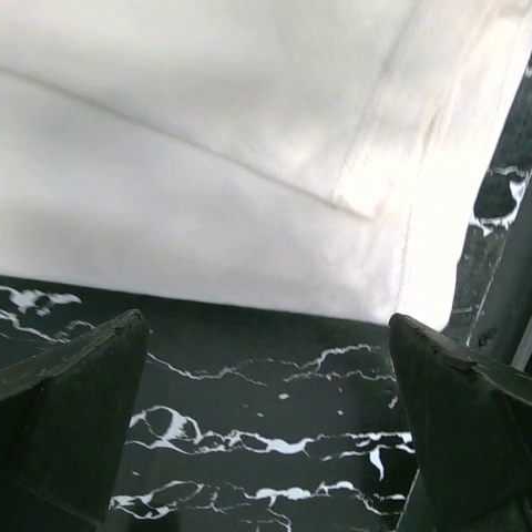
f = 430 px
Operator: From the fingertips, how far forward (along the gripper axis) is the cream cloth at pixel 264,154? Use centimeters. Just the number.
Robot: 5.0
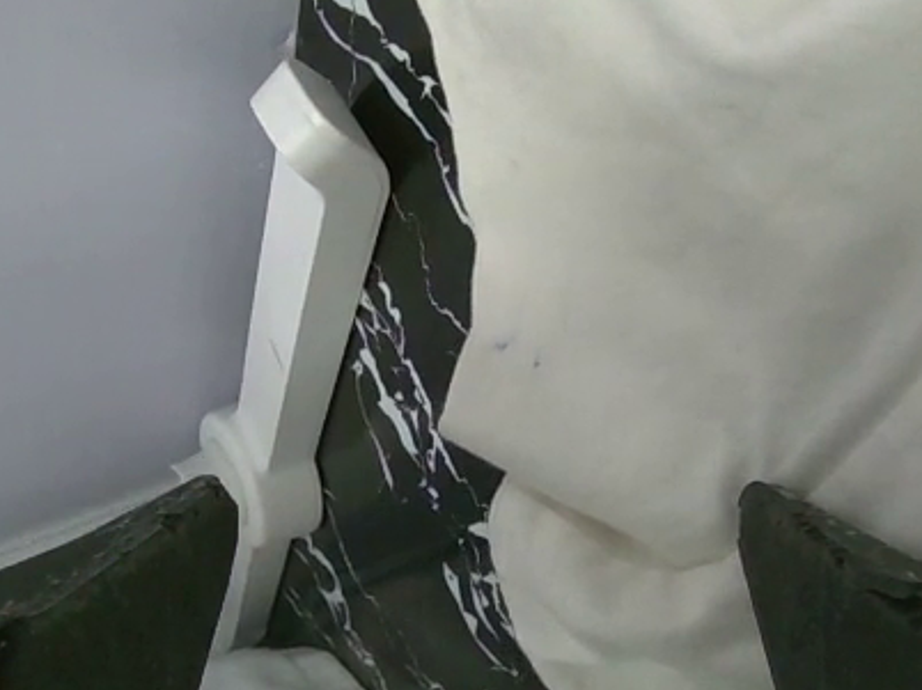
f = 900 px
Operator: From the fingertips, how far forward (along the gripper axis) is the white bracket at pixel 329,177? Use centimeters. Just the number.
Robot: 9.8
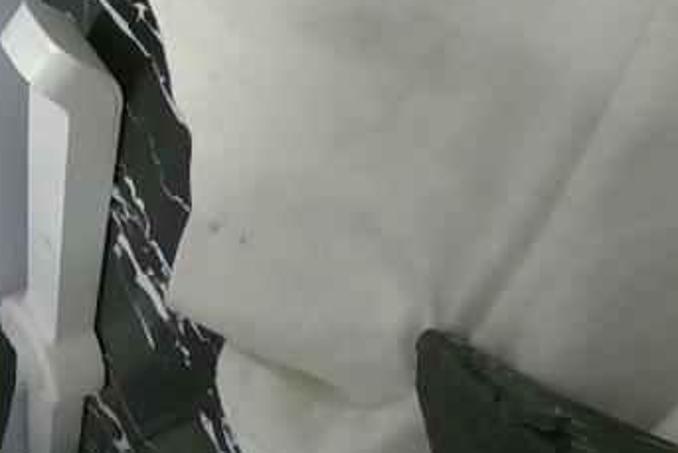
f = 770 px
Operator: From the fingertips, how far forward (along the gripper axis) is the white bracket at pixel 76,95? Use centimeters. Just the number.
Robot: 9.8
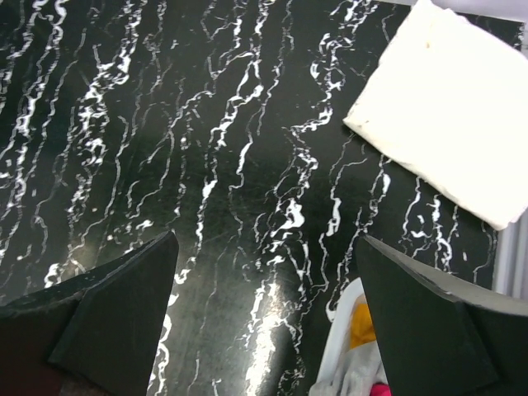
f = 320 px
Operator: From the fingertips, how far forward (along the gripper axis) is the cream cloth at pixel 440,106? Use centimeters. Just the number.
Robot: 28.5
